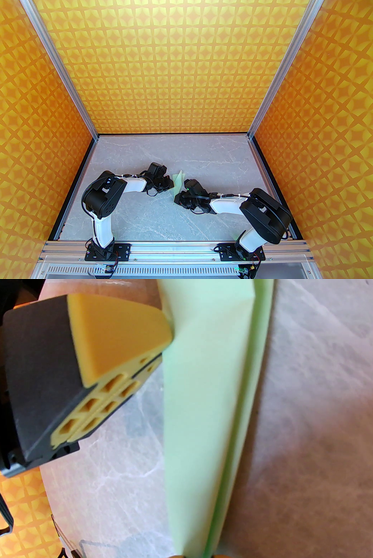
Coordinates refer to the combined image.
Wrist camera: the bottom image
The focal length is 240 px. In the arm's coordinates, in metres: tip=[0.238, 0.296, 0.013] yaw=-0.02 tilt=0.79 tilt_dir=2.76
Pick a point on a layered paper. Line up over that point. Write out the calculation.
Layered paper: pixel (207, 402)
Going straight down, the gripper lands at: (202, 553)
Error right in the picture ~ 0.001 m
Error up in the picture ~ 0.062 m
Picture right, in the arm's axes = (cos(yaw), sin(yaw)) = (cos(-0.02), sin(-0.02)) = (1.000, -0.020)
Picture up, in the arm's axes = (-sin(yaw), cos(yaw)) = (0.020, 1.000)
Move = error right * picture right + error up * picture up = 0.001 * (1.000, -0.020) + 0.062 * (0.020, 1.000) = (0.002, 0.062) m
Target = tip + move = (0.238, 0.296) + (0.002, 0.062) = (0.240, 0.358) m
Length of the move = sqrt(0.002**2 + 0.062**2) = 0.062 m
Lined up before the move (within 0.02 m)? 0.062 >= 0.02, so no
